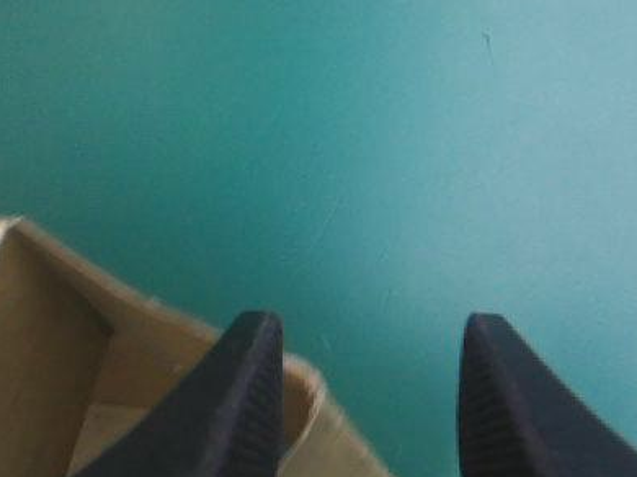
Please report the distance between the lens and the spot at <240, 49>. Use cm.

around 40.7 centimeters

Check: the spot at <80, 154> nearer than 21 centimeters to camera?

no

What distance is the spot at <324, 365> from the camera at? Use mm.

around 370 millimeters

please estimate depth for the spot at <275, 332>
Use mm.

around 113 millimeters

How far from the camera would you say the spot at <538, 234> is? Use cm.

around 34.9 centimeters

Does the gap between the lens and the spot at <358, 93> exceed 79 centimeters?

no

